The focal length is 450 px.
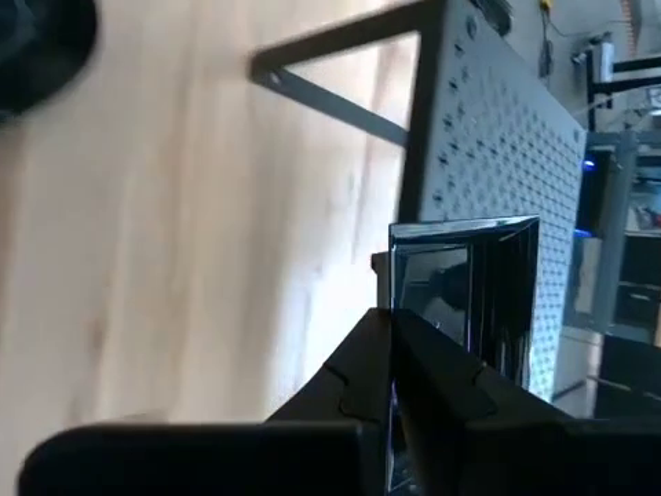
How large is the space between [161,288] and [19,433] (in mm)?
89

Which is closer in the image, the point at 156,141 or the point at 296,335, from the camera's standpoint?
the point at 156,141

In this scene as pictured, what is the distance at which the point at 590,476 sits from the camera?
0.035 m

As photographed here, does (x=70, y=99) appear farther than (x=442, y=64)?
Yes

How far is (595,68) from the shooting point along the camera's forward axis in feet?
10.181

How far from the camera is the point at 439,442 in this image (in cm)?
6.6

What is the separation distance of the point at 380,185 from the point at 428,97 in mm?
199

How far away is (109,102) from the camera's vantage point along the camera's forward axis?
0.715 feet

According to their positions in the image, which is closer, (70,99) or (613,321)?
(70,99)

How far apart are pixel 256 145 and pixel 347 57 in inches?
4.24

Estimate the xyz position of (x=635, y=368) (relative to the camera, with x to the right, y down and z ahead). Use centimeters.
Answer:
(249.1, 98.4, 349.3)

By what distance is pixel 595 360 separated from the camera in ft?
12.041

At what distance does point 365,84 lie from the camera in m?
0.348

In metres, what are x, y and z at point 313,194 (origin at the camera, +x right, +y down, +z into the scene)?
(-0.012, -0.038, 0.322)

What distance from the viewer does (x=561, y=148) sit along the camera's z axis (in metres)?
0.289

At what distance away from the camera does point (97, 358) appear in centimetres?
22.8

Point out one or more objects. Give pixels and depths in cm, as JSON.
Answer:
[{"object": "square plate", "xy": [468, 298], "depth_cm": 13.1}, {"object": "stand", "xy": [496, 124], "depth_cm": 21.3}]

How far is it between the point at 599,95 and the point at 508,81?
3766mm
